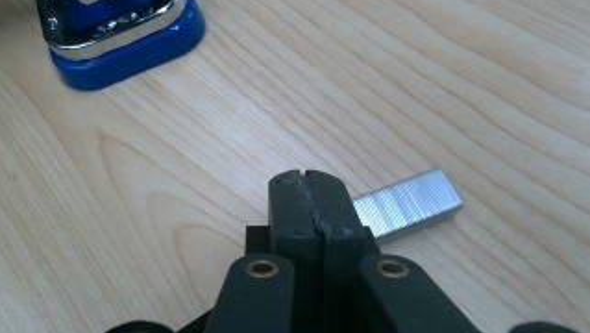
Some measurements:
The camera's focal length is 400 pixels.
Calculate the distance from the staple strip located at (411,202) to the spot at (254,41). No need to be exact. Straight line: 8cm.
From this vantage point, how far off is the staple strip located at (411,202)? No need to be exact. About 11cm.
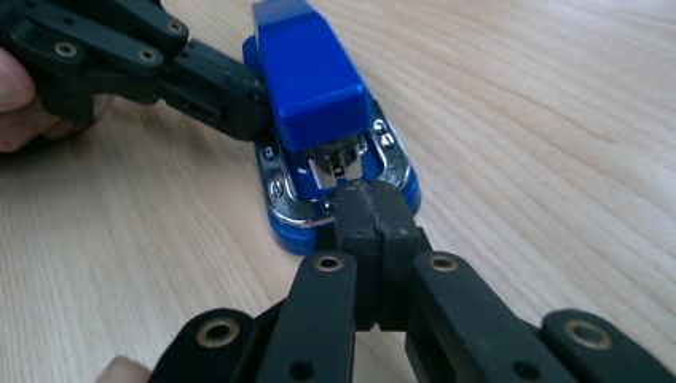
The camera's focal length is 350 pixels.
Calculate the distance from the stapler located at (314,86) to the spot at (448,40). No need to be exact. Straight line: 13cm.
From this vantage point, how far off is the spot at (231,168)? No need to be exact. About 16cm.
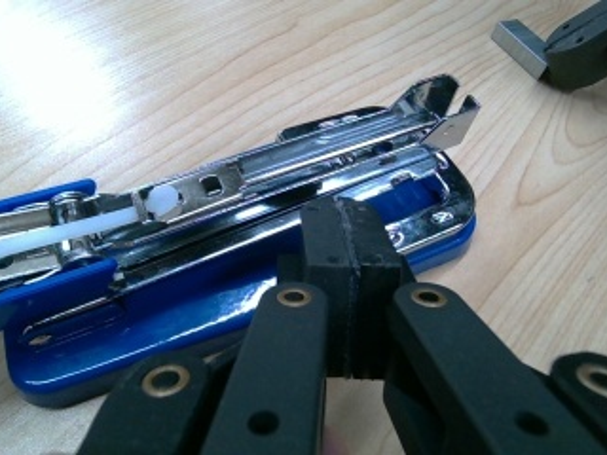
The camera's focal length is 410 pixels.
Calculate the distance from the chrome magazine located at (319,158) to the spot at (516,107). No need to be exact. Straight line: 11cm.
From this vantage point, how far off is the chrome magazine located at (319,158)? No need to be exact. About 11cm.
